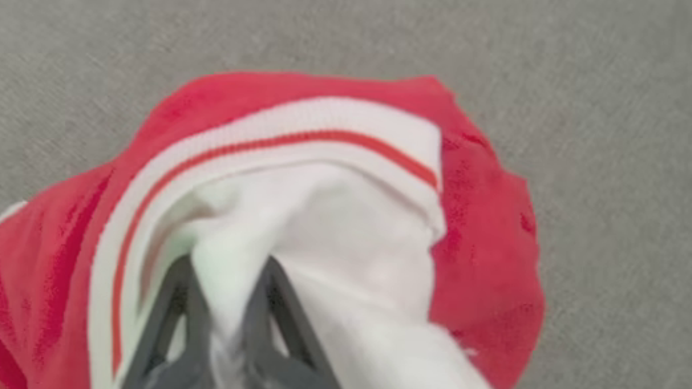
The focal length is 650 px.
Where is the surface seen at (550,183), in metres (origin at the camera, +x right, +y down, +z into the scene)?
(0.091, -0.005, 0.314)

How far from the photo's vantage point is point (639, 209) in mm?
320

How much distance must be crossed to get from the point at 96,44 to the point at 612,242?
25.9 centimetres

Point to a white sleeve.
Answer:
[368, 244]

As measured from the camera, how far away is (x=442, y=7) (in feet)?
1.11

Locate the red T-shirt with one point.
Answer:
[9, 304]

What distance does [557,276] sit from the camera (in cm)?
30.1

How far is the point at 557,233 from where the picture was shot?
1.006 ft

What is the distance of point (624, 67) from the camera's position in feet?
1.12

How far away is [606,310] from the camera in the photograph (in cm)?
30.2

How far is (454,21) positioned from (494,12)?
0.02 meters

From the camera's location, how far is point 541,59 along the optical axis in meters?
0.34

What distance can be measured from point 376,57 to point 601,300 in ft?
0.48

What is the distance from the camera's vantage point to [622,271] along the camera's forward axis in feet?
1.01

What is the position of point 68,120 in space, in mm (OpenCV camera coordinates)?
(-131, -35, 293)
